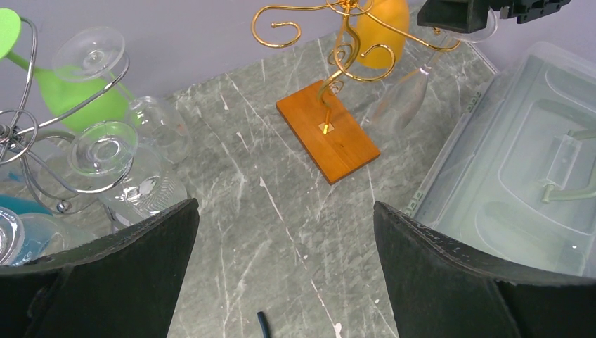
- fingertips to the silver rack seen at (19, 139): 0.283m
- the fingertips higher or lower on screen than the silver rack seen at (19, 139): lower
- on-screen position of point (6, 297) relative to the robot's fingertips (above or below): below
